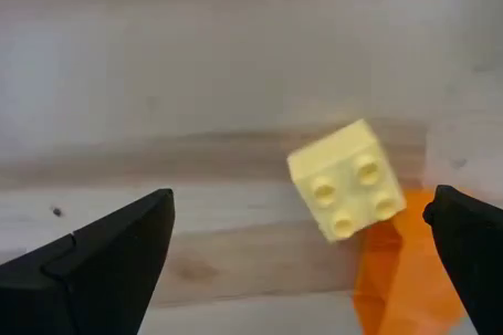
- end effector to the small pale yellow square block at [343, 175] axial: 1.2 cm
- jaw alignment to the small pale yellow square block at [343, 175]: 1.5 cm to the right; 0.3 cm up
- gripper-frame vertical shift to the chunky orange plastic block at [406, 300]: 4.3 cm down
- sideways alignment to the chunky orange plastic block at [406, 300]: 4.0 cm to the right
